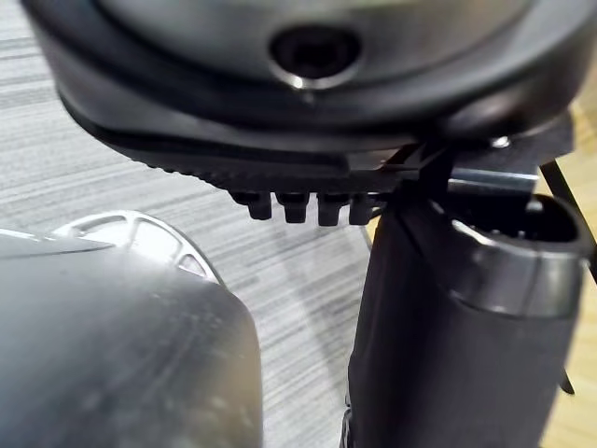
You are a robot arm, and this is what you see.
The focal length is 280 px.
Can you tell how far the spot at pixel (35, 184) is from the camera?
50.0 centimeters from the camera.
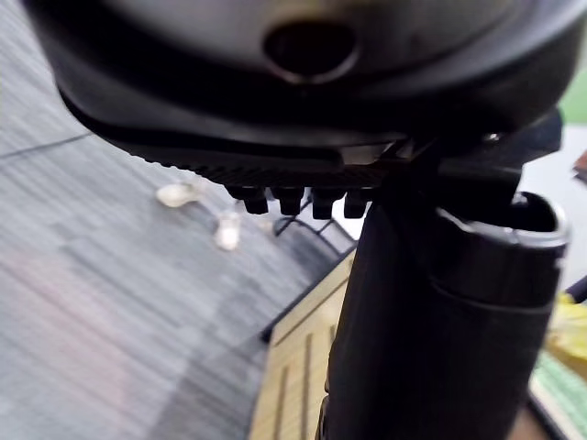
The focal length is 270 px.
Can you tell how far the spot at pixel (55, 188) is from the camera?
82.6 centimeters from the camera.
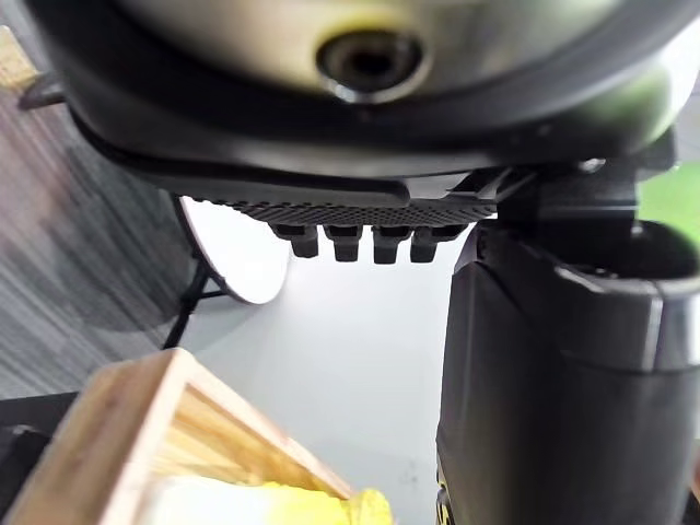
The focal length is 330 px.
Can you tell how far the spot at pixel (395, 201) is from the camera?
6.5 centimeters from the camera.
